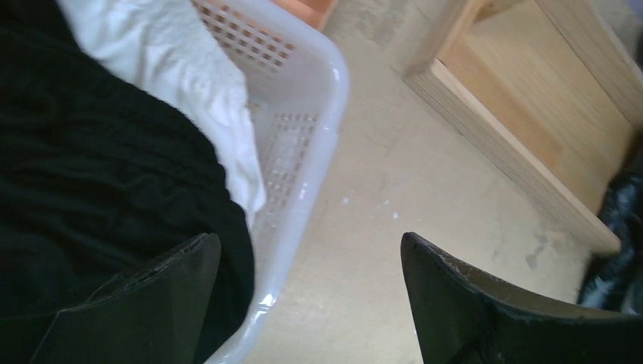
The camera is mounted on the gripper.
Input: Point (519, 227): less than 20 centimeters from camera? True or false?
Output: false
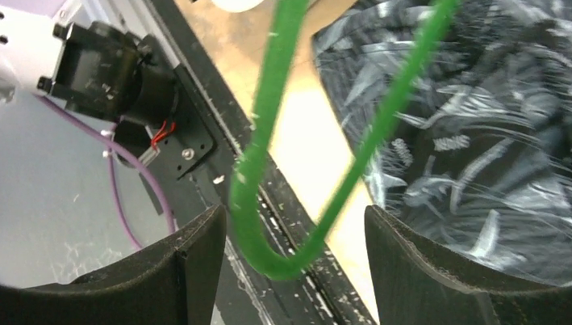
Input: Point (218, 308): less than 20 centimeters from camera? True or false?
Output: false
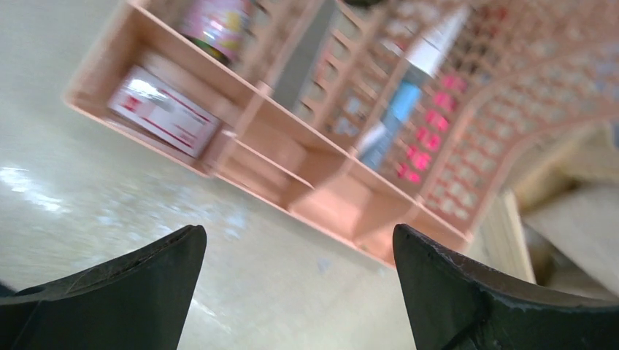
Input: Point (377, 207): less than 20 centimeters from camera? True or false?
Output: false
